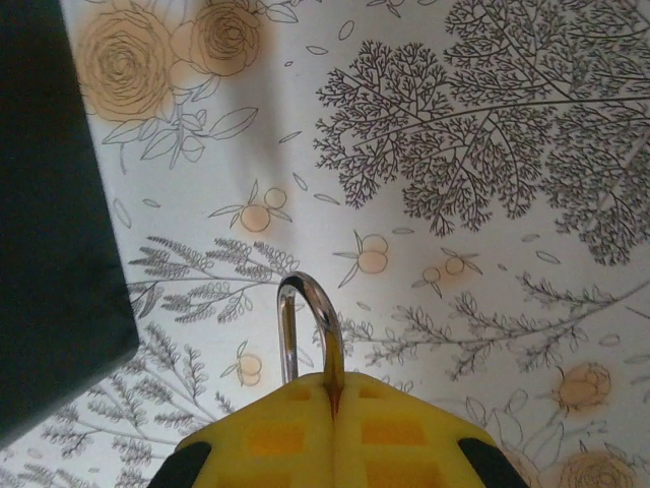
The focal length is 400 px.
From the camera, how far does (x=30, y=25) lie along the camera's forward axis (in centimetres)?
14.0

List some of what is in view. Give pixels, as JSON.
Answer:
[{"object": "tiny padlock", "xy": [303, 280]}]

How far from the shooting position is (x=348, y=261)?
0.152m

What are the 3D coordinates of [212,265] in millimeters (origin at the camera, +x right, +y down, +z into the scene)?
(-46, 9, 159)

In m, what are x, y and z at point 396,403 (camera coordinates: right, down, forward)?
(0.013, 0.030, 0.075)

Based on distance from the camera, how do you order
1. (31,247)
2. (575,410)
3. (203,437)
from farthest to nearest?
(575,410) → (31,247) → (203,437)

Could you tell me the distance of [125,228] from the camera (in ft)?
0.527

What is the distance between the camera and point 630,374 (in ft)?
0.478

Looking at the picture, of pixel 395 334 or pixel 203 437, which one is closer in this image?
pixel 203 437

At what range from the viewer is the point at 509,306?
5.81 inches

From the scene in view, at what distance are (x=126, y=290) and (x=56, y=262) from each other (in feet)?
0.109

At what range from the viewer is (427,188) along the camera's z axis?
0.145 meters

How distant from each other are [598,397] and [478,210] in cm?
8.4

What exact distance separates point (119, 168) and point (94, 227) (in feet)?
0.083

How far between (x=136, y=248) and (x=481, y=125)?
0.142 meters

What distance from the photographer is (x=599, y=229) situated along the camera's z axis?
0.140 metres

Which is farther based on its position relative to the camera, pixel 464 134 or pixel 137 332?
pixel 137 332

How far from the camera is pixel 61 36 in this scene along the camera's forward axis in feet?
0.493
